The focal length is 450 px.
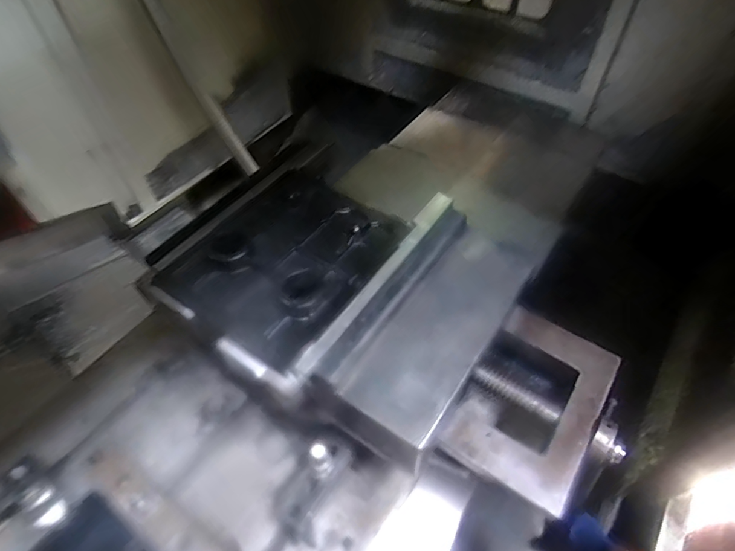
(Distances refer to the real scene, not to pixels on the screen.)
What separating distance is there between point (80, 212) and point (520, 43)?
1361 mm

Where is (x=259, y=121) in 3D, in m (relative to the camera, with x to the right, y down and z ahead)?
(-0.427, -0.607, 1.755)

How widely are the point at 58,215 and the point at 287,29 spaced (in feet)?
3.16

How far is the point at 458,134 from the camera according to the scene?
1422 mm

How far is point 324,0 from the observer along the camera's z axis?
1467mm

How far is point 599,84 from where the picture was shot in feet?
4.06

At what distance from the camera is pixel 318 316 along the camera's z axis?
494 mm

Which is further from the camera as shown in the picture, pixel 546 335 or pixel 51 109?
pixel 51 109

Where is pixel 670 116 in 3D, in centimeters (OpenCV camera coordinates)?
(79.0, -41.4, 116.6)

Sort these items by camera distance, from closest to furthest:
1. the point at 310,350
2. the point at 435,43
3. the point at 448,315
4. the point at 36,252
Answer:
the point at 310,350 → the point at 448,315 → the point at 36,252 → the point at 435,43

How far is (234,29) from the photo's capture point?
158.4 cm

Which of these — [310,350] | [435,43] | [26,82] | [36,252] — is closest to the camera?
[310,350]

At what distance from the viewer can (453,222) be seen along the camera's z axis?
59.7cm

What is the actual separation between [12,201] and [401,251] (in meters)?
1.12

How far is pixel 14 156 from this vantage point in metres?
1.07

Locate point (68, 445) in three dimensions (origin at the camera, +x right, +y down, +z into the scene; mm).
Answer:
(-394, 224, 587)

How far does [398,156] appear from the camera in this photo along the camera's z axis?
1.10m

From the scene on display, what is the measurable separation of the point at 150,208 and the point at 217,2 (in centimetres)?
74.5

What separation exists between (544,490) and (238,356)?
13.86 inches

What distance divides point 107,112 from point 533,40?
1.20 m

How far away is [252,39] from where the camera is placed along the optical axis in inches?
62.62

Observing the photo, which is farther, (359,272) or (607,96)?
(607,96)

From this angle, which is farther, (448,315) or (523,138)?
(523,138)
